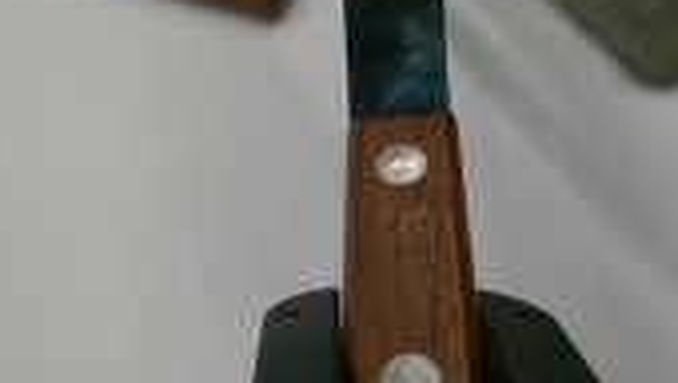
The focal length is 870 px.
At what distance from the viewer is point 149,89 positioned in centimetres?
22.6

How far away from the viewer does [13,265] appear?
0.200 meters

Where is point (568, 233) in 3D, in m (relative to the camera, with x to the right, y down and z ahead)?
(0.050, 0.010, 0.193)

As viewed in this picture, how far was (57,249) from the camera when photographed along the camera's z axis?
0.661ft

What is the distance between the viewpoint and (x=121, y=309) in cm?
19.1

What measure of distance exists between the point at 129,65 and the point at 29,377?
8.8 centimetres

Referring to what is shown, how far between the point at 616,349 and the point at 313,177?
78 millimetres

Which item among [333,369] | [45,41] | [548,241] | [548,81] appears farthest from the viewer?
[45,41]

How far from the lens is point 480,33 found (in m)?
0.227

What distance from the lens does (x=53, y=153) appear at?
0.713 feet

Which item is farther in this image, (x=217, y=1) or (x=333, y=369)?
(x=217, y=1)

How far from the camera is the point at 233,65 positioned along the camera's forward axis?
22.8 cm

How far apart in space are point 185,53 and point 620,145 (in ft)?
0.367

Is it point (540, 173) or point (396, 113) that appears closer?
point (396, 113)

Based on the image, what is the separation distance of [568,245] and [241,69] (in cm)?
9.4

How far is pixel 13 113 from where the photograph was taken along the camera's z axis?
0.226 metres

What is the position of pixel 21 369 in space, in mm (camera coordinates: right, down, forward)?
(-69, 39, 184)
